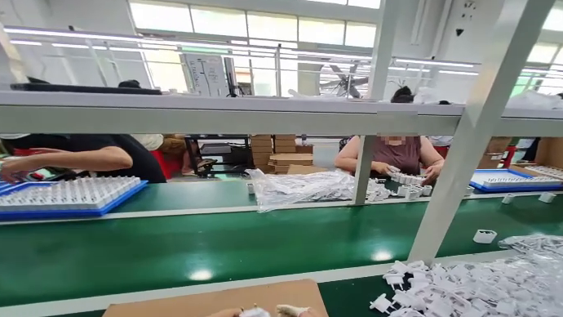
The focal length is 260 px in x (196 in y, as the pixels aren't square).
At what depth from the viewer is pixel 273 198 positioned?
36.85 inches

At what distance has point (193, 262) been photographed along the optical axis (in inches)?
32.54

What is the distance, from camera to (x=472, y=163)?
0.396 meters

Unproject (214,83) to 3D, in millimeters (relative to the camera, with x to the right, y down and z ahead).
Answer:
(-665, -980, 3227)

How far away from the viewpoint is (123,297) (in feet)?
1.557

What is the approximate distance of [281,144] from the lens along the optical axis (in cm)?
333.7

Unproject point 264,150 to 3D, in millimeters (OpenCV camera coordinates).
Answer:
(-184, -100, 3297)

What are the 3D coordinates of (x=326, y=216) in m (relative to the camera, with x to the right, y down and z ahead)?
(0.153, 0.262, 0.846)

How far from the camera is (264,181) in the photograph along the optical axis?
105.9 cm

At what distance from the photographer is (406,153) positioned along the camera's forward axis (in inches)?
53.43

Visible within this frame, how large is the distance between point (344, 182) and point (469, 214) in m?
0.506

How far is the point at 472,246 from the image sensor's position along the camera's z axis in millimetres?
612

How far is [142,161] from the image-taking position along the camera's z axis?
1.406m

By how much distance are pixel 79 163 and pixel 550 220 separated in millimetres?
1734

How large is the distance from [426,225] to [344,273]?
0.232 m
